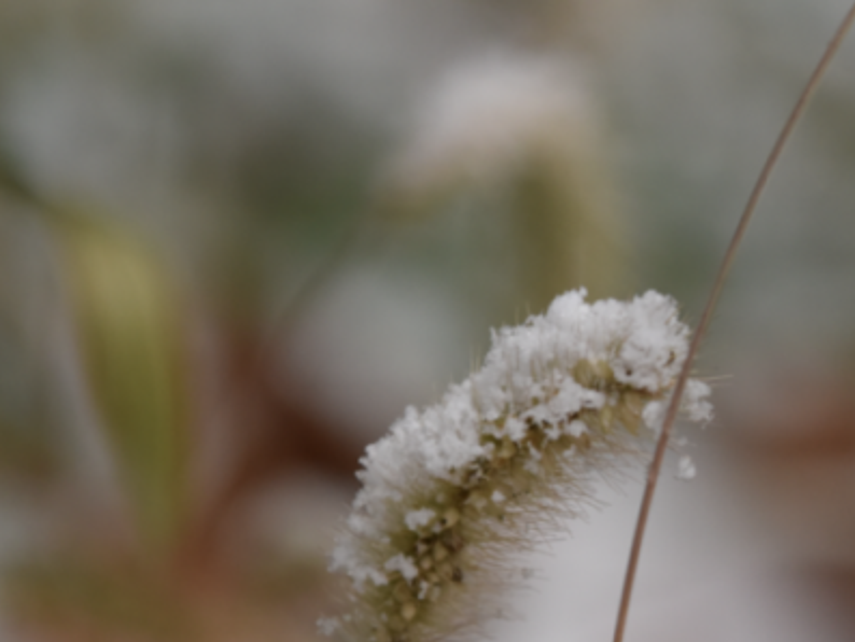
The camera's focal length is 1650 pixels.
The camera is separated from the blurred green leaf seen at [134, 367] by twenty-seven centimetres.
